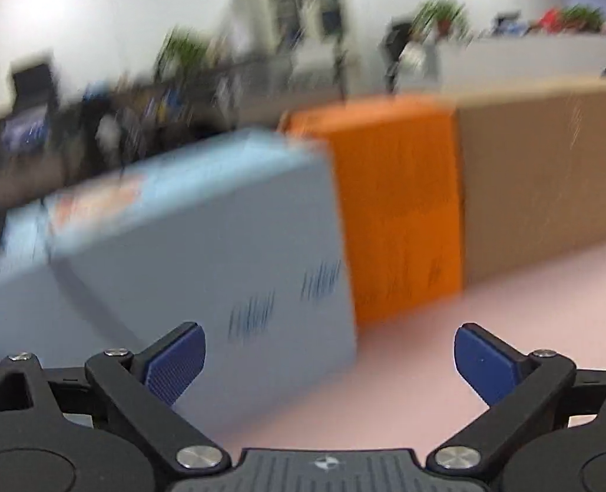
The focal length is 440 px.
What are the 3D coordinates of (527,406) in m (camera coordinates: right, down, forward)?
(0.043, 0.032, 0.074)

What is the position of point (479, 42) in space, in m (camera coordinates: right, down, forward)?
(1.273, -1.477, 2.798)

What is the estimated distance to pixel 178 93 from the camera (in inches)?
129.15

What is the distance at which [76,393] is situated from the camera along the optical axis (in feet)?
0.29

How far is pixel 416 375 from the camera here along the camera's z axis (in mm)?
511

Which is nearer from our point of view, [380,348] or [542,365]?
[542,365]

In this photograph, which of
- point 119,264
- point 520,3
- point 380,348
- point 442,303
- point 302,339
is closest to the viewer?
point 119,264

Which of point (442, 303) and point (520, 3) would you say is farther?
point (520, 3)

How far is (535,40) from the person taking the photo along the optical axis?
2914 mm

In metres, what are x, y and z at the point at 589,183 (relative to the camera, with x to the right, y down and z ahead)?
(0.473, -0.100, 0.618)

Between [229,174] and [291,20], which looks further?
[291,20]

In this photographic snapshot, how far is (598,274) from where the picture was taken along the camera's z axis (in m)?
0.60

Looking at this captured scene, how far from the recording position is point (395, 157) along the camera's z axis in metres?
0.54

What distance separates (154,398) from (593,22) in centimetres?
471.9

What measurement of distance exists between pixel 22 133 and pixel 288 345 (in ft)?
6.80

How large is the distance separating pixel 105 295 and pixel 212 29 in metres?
3.79

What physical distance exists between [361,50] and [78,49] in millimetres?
2670

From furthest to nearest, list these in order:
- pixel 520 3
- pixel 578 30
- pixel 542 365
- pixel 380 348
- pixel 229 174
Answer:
pixel 520 3
pixel 578 30
pixel 380 348
pixel 229 174
pixel 542 365

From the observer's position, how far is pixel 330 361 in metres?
0.53

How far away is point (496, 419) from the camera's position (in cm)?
6.9

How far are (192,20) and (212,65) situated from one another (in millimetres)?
594

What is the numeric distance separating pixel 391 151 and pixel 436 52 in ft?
8.79

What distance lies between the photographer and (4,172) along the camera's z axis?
1.90m
